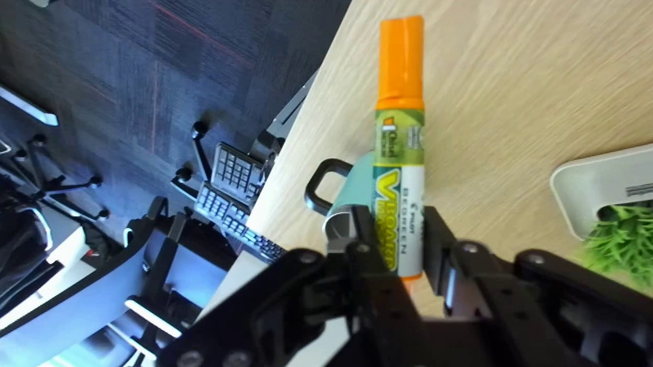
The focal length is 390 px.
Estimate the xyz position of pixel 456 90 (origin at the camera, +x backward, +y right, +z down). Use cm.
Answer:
(-37.7, 12.7, -9.1)

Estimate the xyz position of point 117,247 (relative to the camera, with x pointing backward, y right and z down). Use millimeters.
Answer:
(-3010, -1627, 502)

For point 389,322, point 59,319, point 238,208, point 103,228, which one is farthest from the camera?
point 103,228

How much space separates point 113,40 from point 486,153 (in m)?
1.633

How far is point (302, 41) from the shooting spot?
127.7 cm

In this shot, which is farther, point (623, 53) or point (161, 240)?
point (161, 240)

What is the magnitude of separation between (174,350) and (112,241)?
10.896 ft

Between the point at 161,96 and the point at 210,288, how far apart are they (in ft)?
2.768

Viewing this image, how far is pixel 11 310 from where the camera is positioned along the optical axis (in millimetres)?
2237

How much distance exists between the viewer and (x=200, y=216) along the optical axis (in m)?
1.618

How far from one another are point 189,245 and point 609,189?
4.229 feet

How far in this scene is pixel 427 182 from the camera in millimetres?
475

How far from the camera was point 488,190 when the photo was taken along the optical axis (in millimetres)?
445

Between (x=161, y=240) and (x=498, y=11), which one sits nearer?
(x=498, y=11)

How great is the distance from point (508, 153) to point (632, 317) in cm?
33.5

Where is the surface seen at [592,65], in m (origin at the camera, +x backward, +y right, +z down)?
(-0.319, 0.220, -0.097)

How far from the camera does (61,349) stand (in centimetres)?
145.9

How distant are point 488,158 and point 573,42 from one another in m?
0.137

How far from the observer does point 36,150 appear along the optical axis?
2392mm

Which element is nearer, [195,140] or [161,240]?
[161,240]

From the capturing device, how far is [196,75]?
152.2 centimetres

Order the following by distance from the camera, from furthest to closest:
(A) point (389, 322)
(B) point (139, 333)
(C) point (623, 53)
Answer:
(B) point (139, 333), (C) point (623, 53), (A) point (389, 322)

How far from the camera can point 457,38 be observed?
1.132ft
